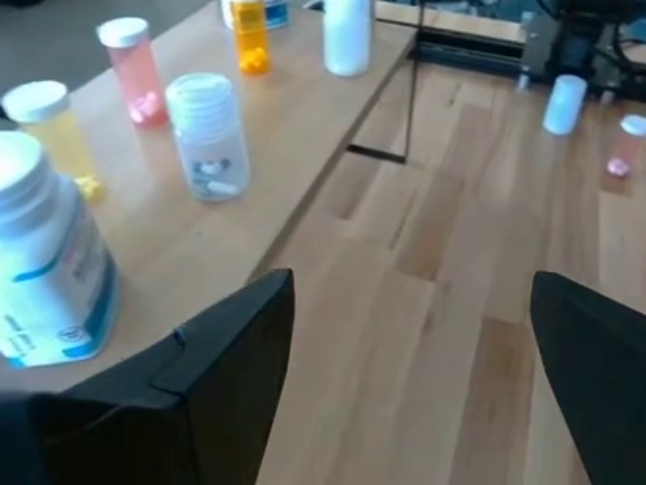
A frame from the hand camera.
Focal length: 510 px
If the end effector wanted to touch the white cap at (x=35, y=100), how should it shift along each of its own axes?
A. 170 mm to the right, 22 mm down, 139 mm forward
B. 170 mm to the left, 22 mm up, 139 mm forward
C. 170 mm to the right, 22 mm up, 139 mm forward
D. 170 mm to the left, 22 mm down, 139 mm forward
B

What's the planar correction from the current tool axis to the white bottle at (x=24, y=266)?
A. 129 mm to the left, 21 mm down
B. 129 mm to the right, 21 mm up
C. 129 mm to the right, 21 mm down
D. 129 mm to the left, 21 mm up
A

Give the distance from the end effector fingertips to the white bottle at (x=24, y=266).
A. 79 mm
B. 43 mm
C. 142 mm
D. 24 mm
C

